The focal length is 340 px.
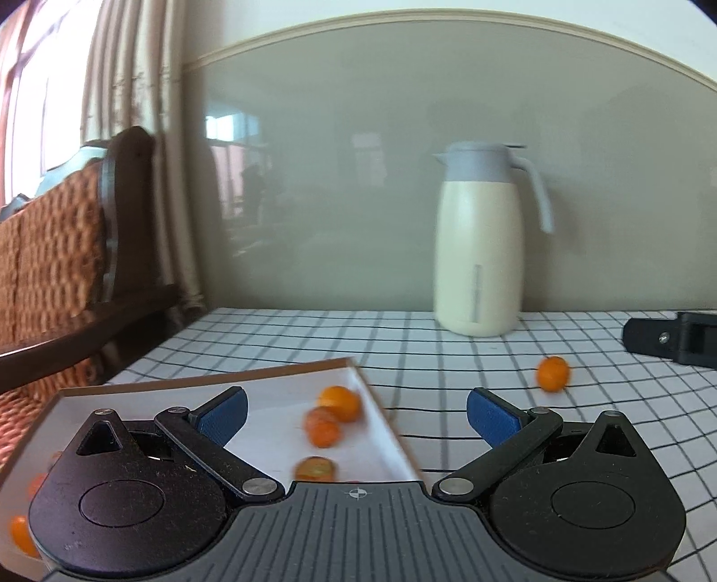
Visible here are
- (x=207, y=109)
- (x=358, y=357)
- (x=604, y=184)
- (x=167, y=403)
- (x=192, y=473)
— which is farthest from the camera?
(x=207, y=109)

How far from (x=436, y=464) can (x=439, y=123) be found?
0.510 metres

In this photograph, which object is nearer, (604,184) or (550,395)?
(550,395)

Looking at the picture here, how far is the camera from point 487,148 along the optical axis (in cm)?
37.7

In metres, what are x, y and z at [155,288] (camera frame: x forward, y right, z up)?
(0.554, -0.386, 0.041)

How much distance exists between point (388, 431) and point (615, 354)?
1.157ft

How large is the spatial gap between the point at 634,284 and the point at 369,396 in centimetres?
59.0

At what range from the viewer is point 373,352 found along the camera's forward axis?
429mm

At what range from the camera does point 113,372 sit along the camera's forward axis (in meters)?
0.475

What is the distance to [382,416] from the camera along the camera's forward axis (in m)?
0.242

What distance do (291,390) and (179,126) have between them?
23.32 inches

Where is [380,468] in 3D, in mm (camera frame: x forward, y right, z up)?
(235, 17, -122)

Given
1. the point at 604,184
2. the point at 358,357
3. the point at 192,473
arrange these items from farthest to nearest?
the point at 604,184 > the point at 358,357 > the point at 192,473

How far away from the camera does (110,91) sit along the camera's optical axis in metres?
0.479

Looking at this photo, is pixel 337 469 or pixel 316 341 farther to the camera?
pixel 316 341

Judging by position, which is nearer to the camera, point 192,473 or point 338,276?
point 192,473

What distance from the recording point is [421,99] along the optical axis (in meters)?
0.483

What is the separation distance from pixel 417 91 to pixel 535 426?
57.1 centimetres

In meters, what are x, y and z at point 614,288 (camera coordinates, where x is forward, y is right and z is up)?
(0.504, 0.492, 0.040)

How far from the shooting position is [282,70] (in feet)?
1.656

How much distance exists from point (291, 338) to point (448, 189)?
30.8cm

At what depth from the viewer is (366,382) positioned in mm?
284

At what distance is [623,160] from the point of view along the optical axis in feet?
1.408
